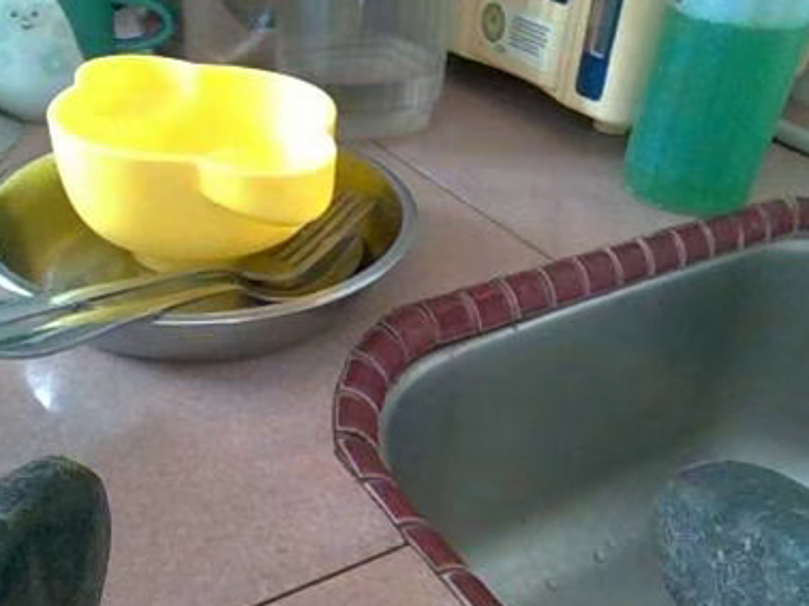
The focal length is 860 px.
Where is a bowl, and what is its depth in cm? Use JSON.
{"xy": [191, 163], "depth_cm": 28.1}
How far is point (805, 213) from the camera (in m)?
0.403
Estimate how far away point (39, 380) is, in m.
0.283
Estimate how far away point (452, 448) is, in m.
0.354
